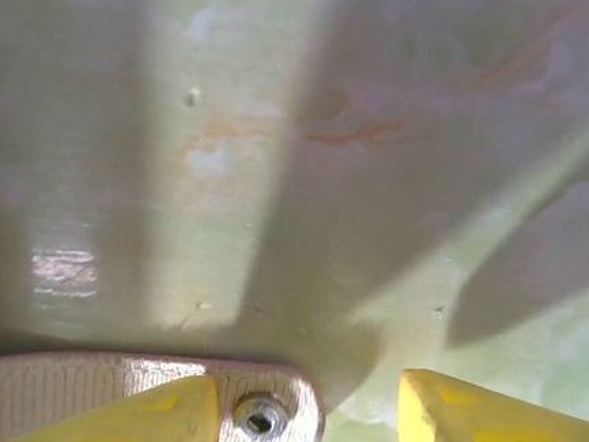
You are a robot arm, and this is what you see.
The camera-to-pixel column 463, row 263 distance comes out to 92 millimeters.
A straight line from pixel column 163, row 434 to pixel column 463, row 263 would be 55 millimeters long.
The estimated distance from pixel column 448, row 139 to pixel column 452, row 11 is 19 millimeters.
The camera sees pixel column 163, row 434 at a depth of 71 millimeters.
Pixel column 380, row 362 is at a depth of 99 millimeters.
